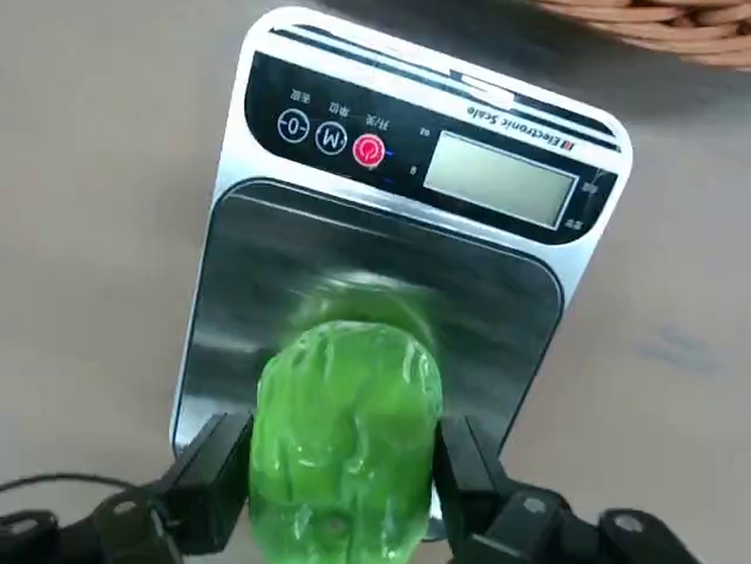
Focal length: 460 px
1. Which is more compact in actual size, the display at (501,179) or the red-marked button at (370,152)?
the red-marked button
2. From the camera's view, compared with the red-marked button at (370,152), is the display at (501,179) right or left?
right
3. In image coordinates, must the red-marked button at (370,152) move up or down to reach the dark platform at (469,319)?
down
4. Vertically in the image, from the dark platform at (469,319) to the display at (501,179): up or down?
up
